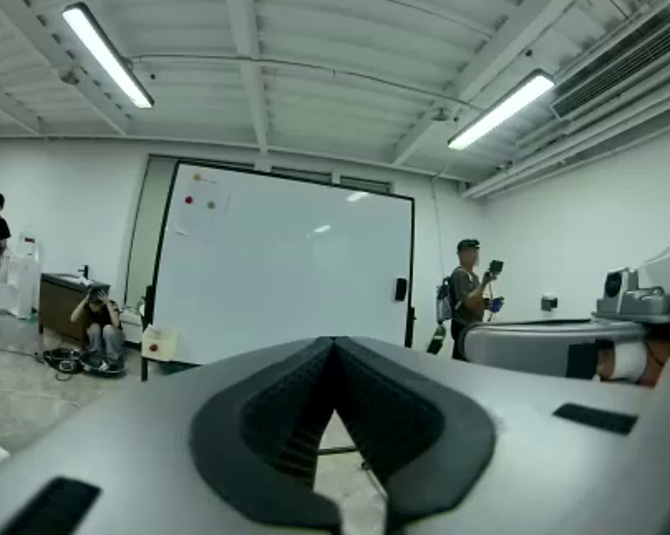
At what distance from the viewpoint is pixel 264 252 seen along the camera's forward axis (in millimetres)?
1099

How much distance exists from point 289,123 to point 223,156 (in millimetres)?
1088

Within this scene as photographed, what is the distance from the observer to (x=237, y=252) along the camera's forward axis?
42.01 inches

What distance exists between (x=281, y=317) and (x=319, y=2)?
1884mm

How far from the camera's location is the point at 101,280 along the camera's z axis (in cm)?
267.4

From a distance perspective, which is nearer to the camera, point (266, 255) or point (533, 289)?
point (266, 255)

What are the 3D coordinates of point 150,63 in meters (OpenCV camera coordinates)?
(-1.718, -1.777, 1.476)

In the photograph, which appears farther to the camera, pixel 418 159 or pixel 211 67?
pixel 418 159

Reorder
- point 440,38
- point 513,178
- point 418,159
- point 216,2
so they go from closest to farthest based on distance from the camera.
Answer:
point 216,2 < point 440,38 < point 513,178 < point 418,159

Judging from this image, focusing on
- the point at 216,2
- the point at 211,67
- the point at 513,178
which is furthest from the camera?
the point at 513,178

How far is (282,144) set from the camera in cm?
283.6

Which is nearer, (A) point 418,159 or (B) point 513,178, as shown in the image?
(B) point 513,178

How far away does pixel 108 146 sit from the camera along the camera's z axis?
2.566 m

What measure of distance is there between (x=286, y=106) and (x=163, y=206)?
83.47 inches

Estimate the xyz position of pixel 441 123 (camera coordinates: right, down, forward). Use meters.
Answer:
(1.102, -1.421, 2.139)

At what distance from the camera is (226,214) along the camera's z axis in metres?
1.047

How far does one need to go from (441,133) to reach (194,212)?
2712mm

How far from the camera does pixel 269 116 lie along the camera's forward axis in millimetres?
2449

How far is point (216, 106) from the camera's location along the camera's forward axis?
226.2 centimetres

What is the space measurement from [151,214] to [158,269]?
2.631 m

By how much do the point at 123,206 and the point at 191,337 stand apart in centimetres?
299.7

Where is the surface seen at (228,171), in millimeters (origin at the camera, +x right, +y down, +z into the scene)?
(-500, -434, 1044)

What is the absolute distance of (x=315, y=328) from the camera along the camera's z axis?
3.800ft
